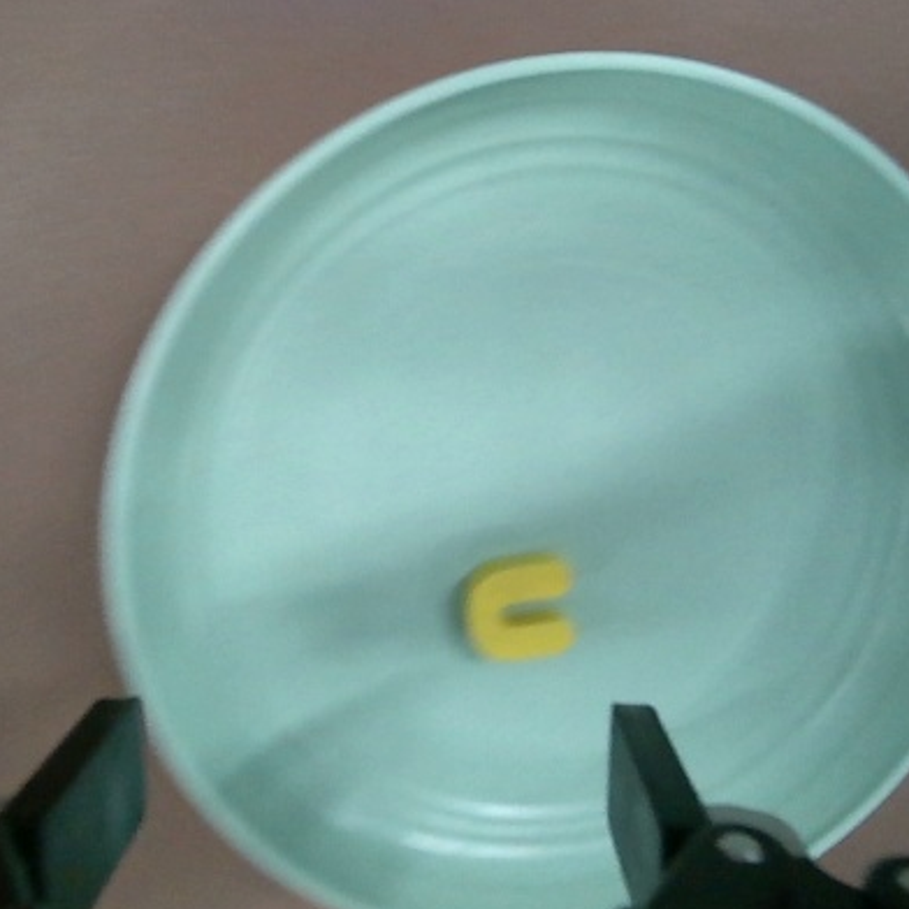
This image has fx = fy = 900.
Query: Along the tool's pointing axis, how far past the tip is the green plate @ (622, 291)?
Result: Along the gripper's pointing direction, the green plate @ (622, 291) lies ahead of the fingertips by 45 mm.
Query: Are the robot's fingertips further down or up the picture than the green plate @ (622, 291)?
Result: The robot's fingertips are further down in the picture.
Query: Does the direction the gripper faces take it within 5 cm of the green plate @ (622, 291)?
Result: No.
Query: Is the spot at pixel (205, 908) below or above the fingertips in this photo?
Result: In the photo, the spot at pixel (205, 908) is below the fingertips.
